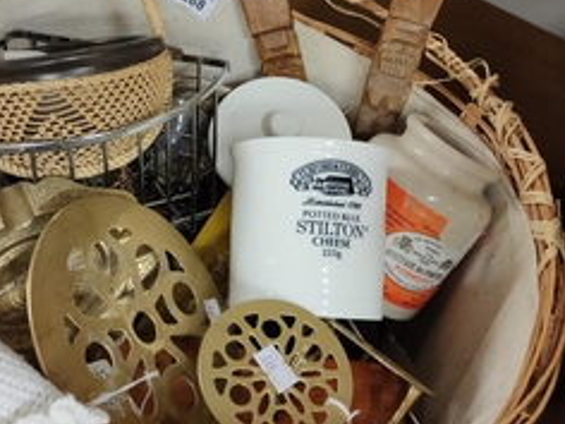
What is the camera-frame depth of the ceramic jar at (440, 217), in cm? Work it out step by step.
Edge pixels: (411, 113), (424, 306)
True size across the line of sight: about 14.6 cm
Size in pixels = sqrt((424 - 411)^2 + (306 - 113)^2) = 193 px
Focal length: about 960 px
Distance = focal length * true size / size in pixels = 960 * 14.6 / 193 = 72.6 cm
